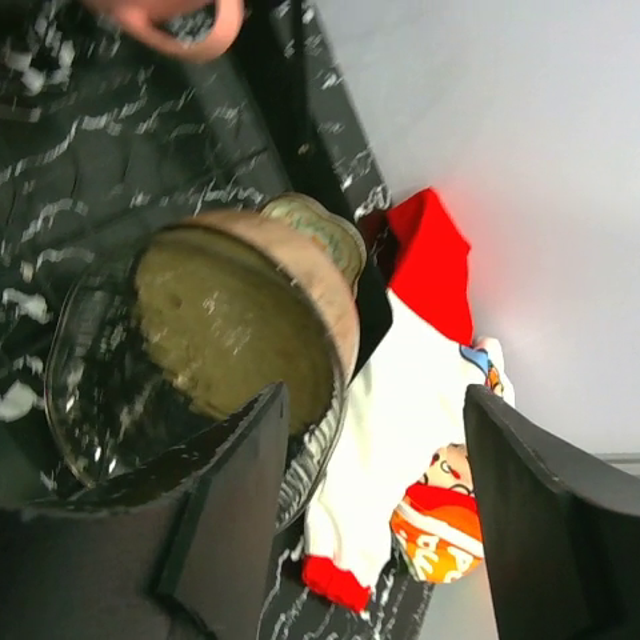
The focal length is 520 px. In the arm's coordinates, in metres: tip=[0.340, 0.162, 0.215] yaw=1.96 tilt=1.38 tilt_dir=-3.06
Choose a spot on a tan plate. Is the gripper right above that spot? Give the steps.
Tan plate: at (332, 234)
Where the gripper would land: (27, 442)
Error right in the picture ≈ 0.128 m
Error up in the picture ≈ 0.149 m
Picture right, in the arm's axes = (cos(yaw), sin(yaw)) = (cos(1.96), sin(1.96)) = (-0.379, 0.925)
Picture up, in the arm's axes = (-sin(yaw), cos(yaw)) = (-0.925, -0.379)
Move = error right · picture right + error up · picture up = 0.128 · (-0.379, 0.925) + 0.149 · (-0.925, -0.379) = (-0.186, 0.062) m
Target = tip + move = (0.340, 0.162) + (-0.186, 0.062) = (0.154, 0.224) m
Length of the move = √((-0.186)² + 0.062²) = 0.196 m
Lined up (within 0.02 m)? 0.196 ≥ 0.02, so no
